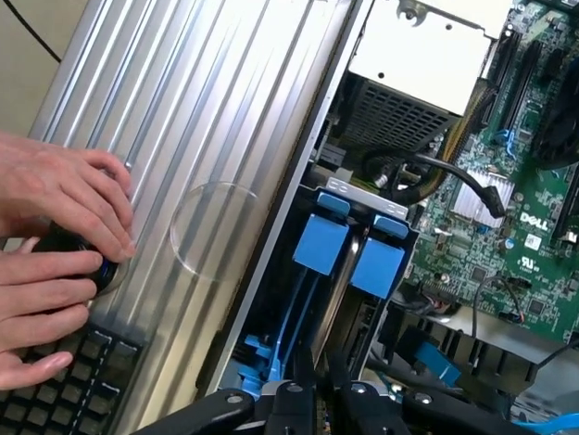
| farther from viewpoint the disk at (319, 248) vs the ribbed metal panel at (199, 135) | the ribbed metal panel |
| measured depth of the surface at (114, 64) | 36.4 cm |
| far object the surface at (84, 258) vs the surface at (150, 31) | the surface at (150, 31) |
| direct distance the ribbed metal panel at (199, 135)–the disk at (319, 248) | 22.2 cm |
